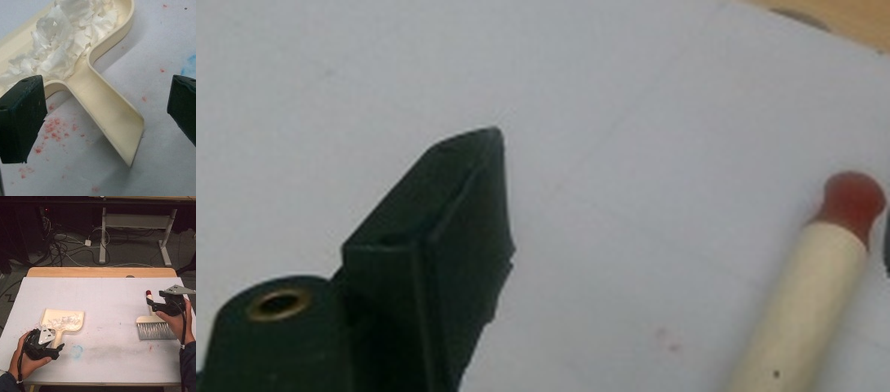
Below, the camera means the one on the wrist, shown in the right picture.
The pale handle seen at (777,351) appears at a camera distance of 18.3 centimeters.
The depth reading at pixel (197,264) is 23.3 centimeters.
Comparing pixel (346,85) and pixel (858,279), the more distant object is pixel (346,85).
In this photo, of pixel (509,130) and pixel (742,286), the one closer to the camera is pixel (742,286).
